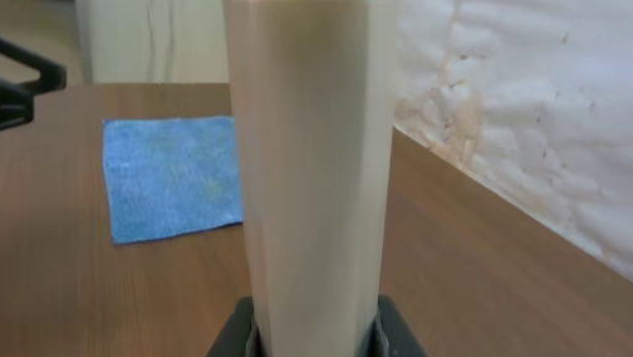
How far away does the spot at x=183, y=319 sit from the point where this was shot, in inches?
approx. 12.4in
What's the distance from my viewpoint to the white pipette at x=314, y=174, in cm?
approx. 6.1cm
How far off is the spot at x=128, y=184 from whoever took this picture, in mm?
approx. 468mm
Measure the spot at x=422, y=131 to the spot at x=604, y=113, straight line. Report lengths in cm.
approx. 28.7cm
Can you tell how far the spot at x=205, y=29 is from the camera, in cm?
approx. 172.4cm
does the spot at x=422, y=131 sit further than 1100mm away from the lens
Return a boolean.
false
